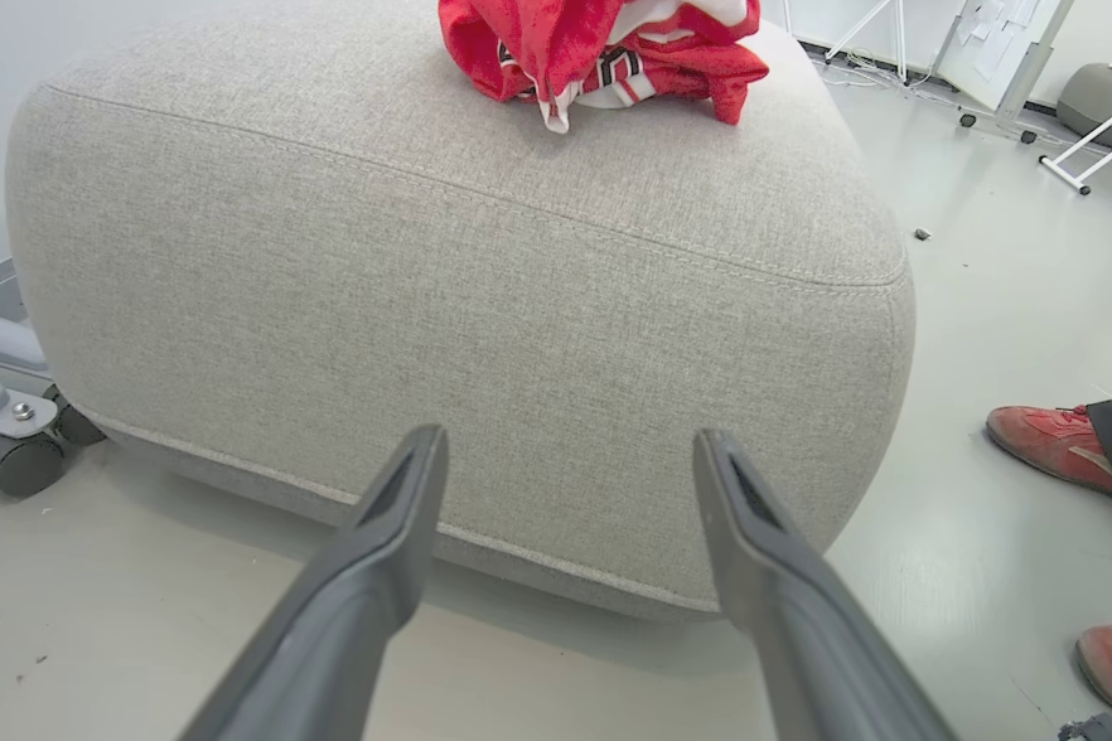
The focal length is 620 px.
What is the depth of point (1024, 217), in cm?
163.8
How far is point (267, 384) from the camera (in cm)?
35.3
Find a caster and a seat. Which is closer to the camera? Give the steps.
Caster: pixel (15, 453), depth ≈ 46.4 cm
Seat: pixel (451, 257), depth ≈ 29.9 cm
Depths: 29.9 < 46.4
Closer: seat
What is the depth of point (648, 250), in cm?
29.4
